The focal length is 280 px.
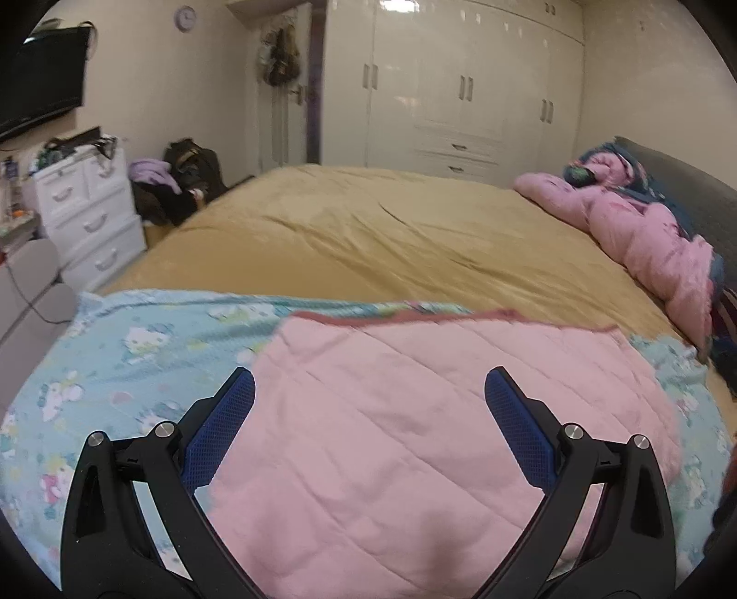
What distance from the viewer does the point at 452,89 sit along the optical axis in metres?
1.831

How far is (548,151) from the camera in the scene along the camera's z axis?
201.5cm

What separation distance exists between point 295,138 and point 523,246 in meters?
2.455

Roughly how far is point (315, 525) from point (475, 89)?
2.671 metres

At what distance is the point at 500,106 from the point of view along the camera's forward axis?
185.6cm

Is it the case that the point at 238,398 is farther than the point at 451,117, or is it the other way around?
the point at 451,117

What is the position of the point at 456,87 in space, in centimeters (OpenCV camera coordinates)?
(73.1, -170.9, 181.6)

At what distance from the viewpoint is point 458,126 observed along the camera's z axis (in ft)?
6.630

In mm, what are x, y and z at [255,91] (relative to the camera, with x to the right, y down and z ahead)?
(-1210, -2183, 2313)

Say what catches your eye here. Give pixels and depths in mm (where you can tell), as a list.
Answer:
- mustard-yellow cover (369, 231): 708 mm
- grey headboard (691, 184)
- bunched pink duvet (645, 231)

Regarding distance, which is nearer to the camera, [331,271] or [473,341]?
[473,341]

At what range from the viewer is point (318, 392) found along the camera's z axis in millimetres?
250

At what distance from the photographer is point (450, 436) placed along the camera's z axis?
21.3 cm

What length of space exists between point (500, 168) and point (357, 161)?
129.1cm

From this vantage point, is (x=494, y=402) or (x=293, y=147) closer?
(x=494, y=402)

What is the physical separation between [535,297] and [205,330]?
1.995 feet

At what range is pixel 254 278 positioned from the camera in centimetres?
50.5

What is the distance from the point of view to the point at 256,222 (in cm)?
72.2
